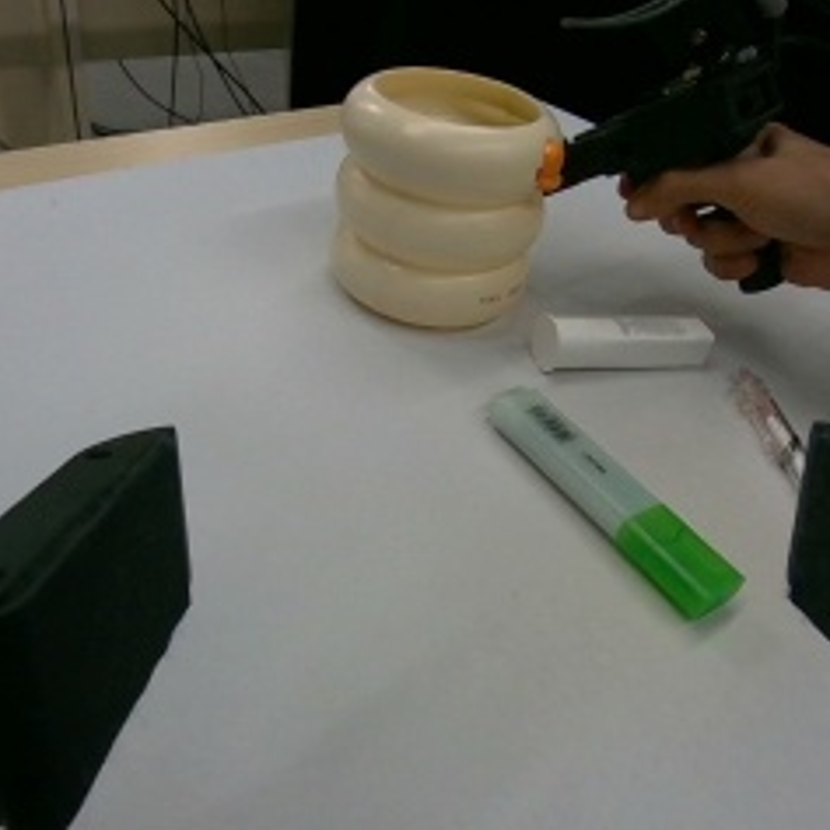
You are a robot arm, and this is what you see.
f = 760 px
[INFO] the pen at <649, 534> estimated length (mm): 116
[INFO] the pen at <649, 534> range from camera (mm): 267
[INFO] the pen at <649, 534> est. width (mm): 22
